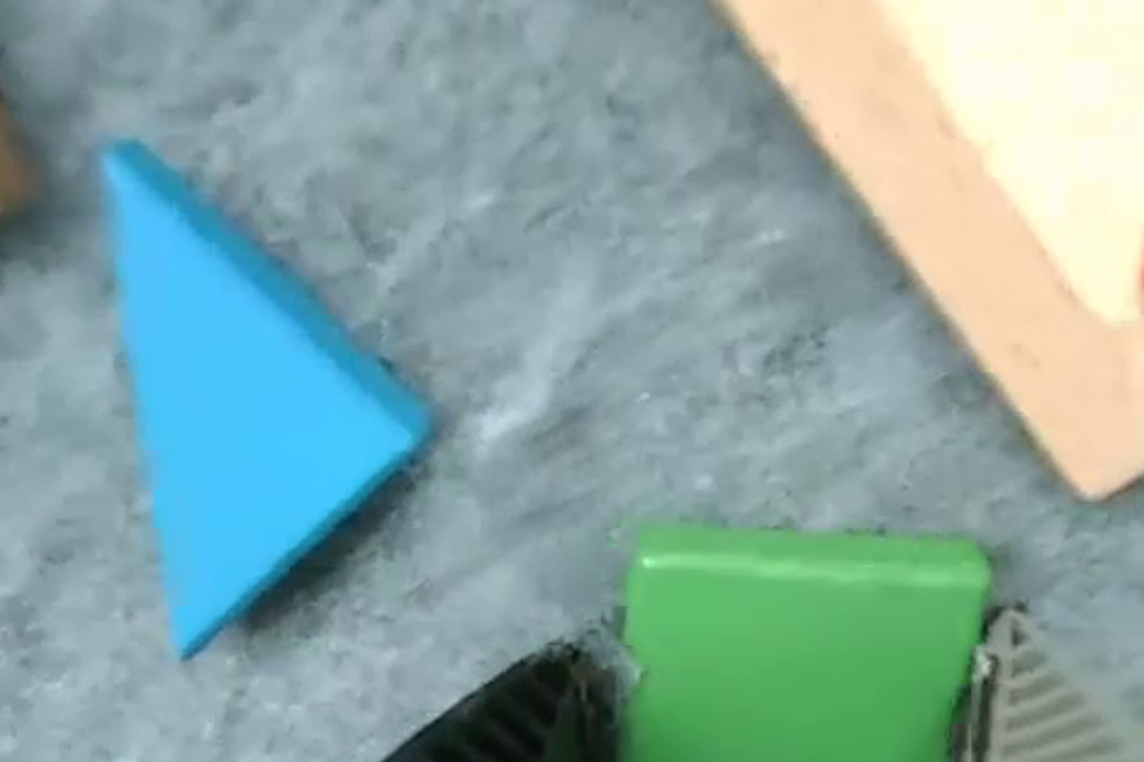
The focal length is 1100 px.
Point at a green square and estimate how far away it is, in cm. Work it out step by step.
Pixel: (802, 685)
Opposite edges: (632, 681), (963, 696)
Apparent size = √((963 - 632)² + (696 - 681)²) = 331 px
Physical size ≈ 3.4 cm
Distance from the camera = focal length × physical size / apparent size = 1100 × 3.4 / 331 = 11.3 cm
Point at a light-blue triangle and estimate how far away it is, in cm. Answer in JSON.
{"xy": [242, 407], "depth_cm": 9.7}
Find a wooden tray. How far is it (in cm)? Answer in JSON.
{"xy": [972, 222], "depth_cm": 9.1}
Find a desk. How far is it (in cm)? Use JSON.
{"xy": [631, 273], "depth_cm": 10.1}
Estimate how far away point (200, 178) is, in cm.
9.7
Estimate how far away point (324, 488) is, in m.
0.100
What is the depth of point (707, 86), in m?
0.094
